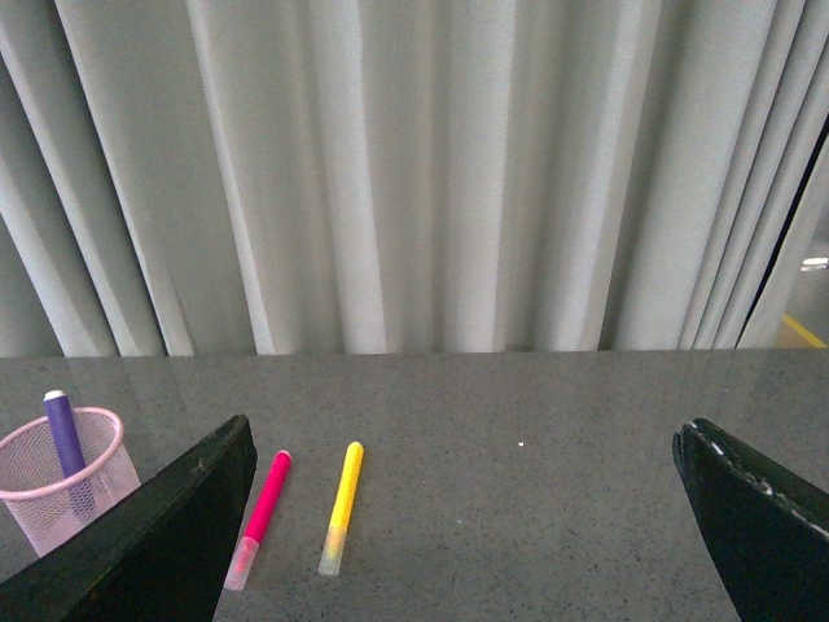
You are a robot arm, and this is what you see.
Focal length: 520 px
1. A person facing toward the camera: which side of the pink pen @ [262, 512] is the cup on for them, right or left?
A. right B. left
A. right
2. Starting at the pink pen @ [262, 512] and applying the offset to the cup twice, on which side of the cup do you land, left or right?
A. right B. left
B. left
